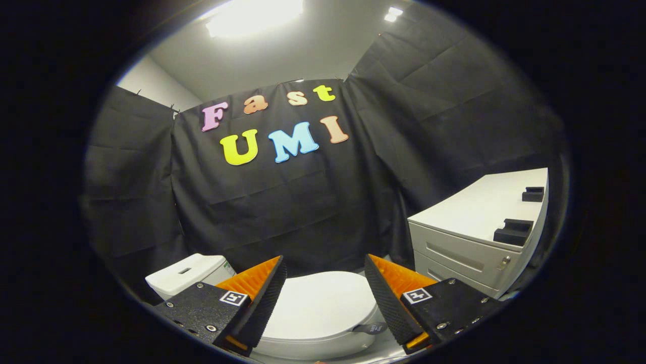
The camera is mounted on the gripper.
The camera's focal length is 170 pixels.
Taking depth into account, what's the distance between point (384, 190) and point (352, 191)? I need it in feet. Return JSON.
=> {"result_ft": 0.9}
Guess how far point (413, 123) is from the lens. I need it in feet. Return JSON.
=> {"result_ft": 3.2}
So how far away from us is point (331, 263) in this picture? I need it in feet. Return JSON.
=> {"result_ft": 3.7}
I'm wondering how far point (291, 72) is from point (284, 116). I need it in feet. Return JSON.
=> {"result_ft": 4.4}
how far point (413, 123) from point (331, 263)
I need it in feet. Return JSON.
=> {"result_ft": 4.3}
